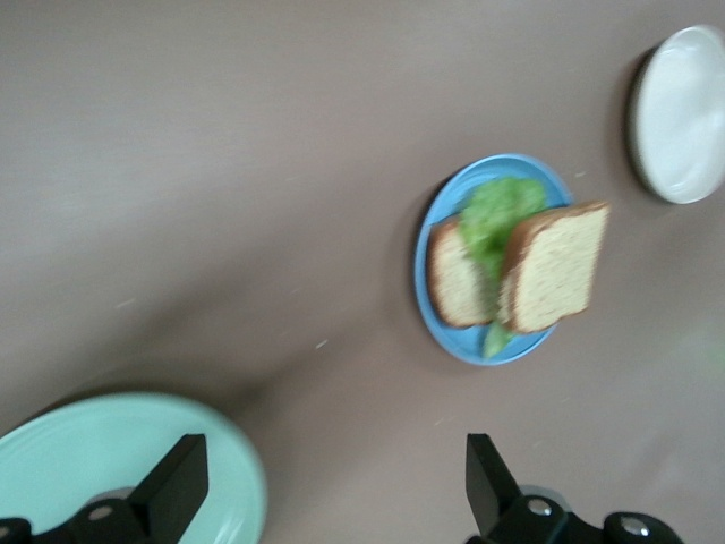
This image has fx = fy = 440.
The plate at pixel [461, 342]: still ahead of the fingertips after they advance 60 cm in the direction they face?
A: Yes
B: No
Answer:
B: No
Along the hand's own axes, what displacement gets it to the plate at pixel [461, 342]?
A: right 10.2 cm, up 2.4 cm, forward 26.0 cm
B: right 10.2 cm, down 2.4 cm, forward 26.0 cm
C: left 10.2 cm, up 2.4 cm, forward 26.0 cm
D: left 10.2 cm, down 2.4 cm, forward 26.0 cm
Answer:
B: right 10.2 cm, down 2.4 cm, forward 26.0 cm
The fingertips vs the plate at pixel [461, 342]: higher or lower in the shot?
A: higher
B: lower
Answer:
B: lower
